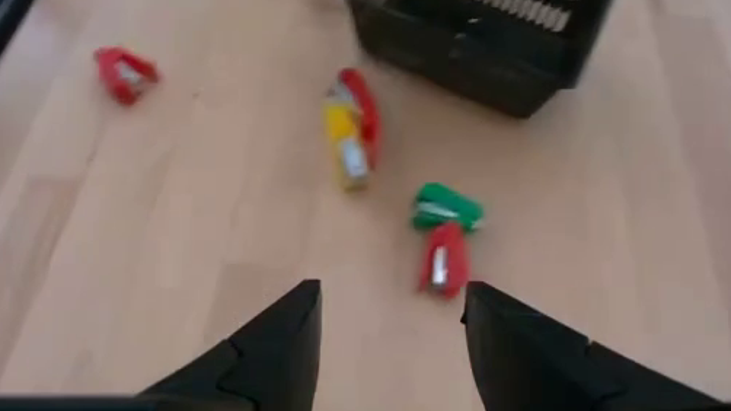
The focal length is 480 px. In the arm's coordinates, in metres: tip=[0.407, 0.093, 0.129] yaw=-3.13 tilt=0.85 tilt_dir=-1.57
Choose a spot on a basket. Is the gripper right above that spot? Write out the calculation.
Basket: at (487, 25)
Going straight down, the gripper lands at: (371, 396)
Offset right in the picture ≈ 0.089 m
Offset up in the picture ≈ 0.262 m
Picture right, in the arm's axes = (cos(yaw), sin(yaw)) = (cos(-3.13), sin(-3.13)) = (-1.000, -0.012)
Picture up, in the arm's axes = (-sin(yaw), cos(yaw)) = (0.012, -1.000)
Move = offset right · picture right + offset up · picture up = 0.089 · (-1.000, -0.012) + 0.262 · (0.012, -1.000) = (-0.086, -0.263) m
Goal = tip + move = (0.407, 0.093) + (-0.086, -0.263) = (0.321, -0.170) m
Length of the move = √((-0.086)² + (-0.263)²) = 0.277 m
Lined up (within 0.02 m)? 0.277 ≥ 0.02, so no
